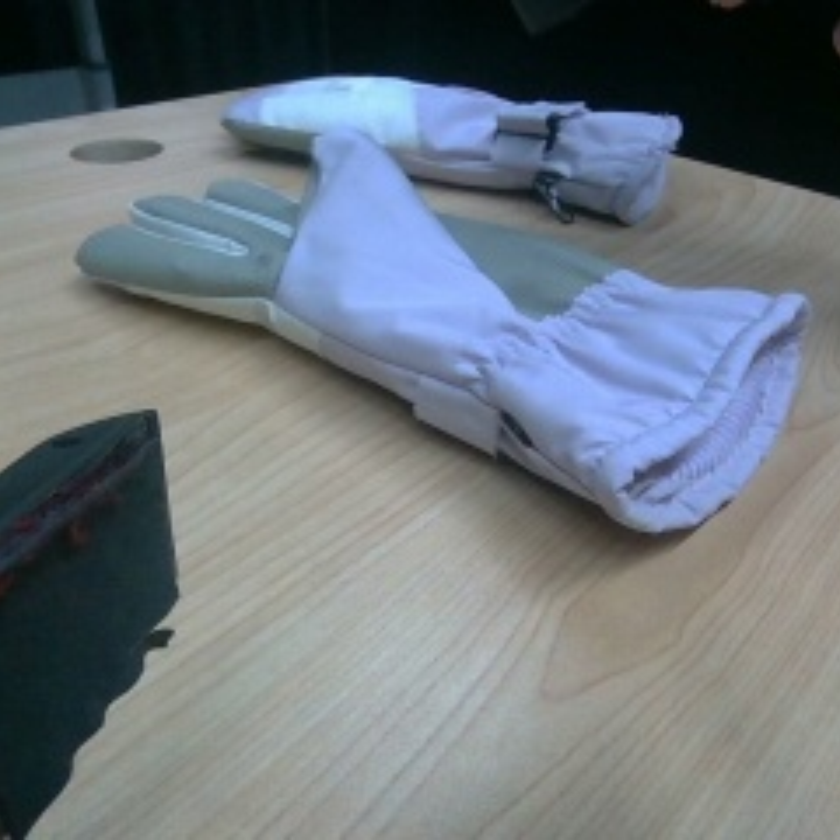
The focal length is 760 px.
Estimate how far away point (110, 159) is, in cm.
41.8
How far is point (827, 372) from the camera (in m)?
0.26
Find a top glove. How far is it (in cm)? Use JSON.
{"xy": [467, 138], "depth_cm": 38.2}
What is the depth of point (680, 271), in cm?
32.9
